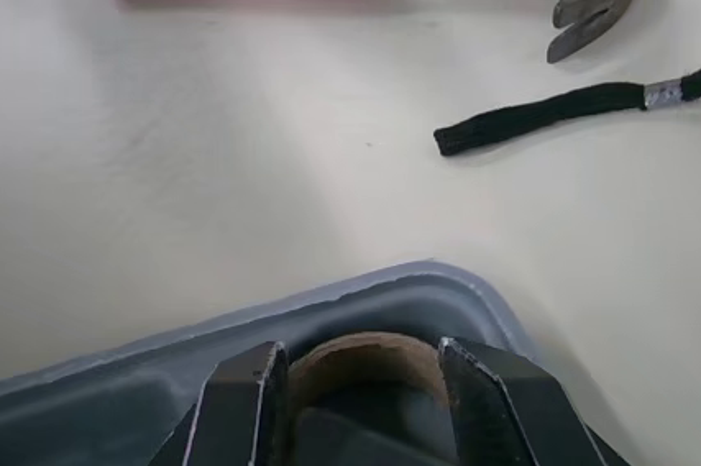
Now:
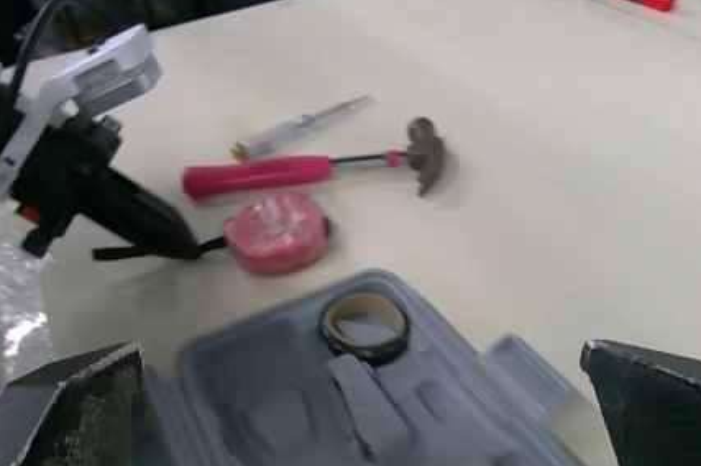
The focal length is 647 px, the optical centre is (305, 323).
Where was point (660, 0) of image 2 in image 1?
out of view
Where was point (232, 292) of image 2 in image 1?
[89, 261]
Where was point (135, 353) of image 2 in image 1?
on the gripper
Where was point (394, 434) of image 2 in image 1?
out of view
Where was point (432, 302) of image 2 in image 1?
[585, 375]
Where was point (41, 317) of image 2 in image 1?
out of view
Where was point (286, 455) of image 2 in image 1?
out of view
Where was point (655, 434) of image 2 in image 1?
on the gripper
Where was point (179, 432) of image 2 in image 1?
out of view
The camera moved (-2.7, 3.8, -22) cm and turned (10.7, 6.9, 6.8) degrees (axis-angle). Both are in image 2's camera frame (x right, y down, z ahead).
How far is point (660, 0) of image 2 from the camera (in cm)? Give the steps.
Match in image 1: out of view, so can't triangulate
Estimated depth ≈ 59.4 cm
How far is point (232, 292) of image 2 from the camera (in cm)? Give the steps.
Match in image 1: (89, 261)
Lens distortion: small
Corrected for the turn = (89, 261) rotated by (-10.7, -6.9, -6.8) degrees = (-1, 414)
Disparity in x = -1 − 232 = -233 px
Pixels from centre = -1 − 305 = -306 px
Depth = (focal length × move right − pixels from centre × move ahead) / disparity = (647 × (-2.7) − (-306) × (-22)) / (-233) = (-1746.9 − 6732) / (-233) = -8478.9 / (-233) = 36.4 cm
